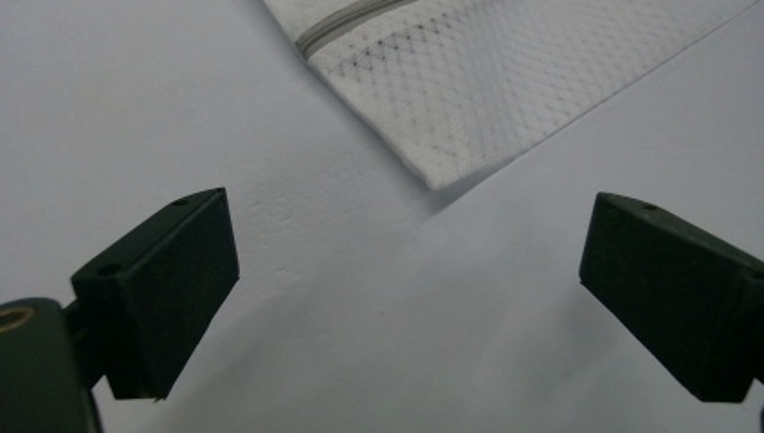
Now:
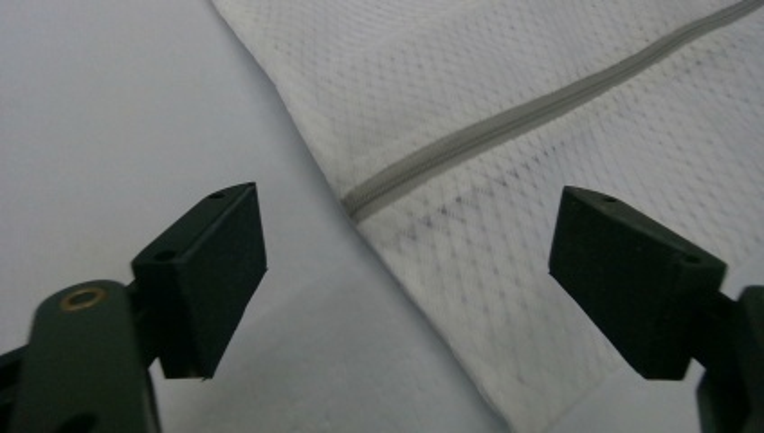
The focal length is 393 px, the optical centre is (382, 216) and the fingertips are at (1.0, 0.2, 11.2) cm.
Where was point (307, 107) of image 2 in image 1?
out of view
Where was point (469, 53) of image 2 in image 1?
out of view
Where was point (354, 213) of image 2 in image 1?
[305, 51]
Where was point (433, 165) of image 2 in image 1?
[371, 9]
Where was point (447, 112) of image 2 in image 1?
out of view
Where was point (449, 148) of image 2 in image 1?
out of view
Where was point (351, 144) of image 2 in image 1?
[303, 0]
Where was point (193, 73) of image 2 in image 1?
out of view
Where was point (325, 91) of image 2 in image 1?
out of view
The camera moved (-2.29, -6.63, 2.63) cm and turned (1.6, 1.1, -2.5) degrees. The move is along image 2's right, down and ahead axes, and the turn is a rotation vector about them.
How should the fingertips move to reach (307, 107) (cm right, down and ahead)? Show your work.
Same point in image 1: out of view, so can't triangulate
Depth by eye ≈ 16.2 cm
Right of the camera = (x − centre x) × depth / focal length = (307 − 382) × 16.2 / 393 = -3.1 cm
Down from the camera = (y − centre y) × depth / focal length = (107 − 216) × 16.2 / 393 = -4.5 cm
Offset = (right, down, depth) − fingertips = (-3.1, -4.5, 16.2) − (1.0, 0.2, 11.2) = (-4.1, -4.7, 5.0) cm
If I closed now, would that point be between the fingertips? no
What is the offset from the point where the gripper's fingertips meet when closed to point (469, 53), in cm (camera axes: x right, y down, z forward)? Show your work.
Same point in image 1: out of view, so can't triangulate
Depth by eye ≈ 17.8 cm
Right of the camera = (x − centre x) × depth / focal length = (469 − 382) × 17.8 / 393 = 3.9 cm
Down from the camera = (y − centre y) × depth / focal length = (53 − 216) × 17.8 / 393 = -7.4 cm
Offset = (right, down, depth) − fingertips = (3.9, -7.4, 17.8) − (1.0, 0.2, 11.2) = (2.9, -7.6, 6.6) cm
If I closed now, would that point be between the fingertips? no
